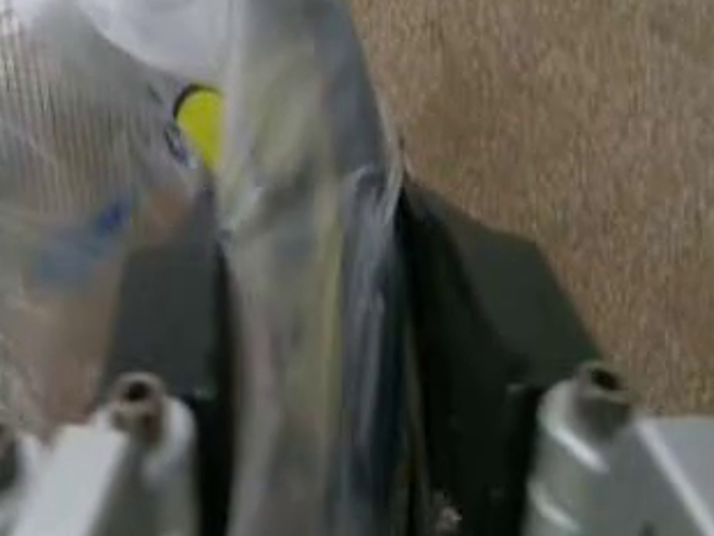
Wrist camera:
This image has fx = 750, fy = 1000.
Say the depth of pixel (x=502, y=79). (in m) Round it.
About 0.41 metres from the camera.
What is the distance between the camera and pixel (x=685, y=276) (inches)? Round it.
The camera is 14 inches from pixel (x=685, y=276).
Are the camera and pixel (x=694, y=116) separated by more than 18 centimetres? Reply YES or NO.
YES
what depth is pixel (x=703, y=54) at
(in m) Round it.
I'd say 0.37 metres.
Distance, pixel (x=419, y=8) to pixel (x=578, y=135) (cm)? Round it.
Approximately 11 centimetres.
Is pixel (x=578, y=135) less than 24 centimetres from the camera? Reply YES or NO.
NO
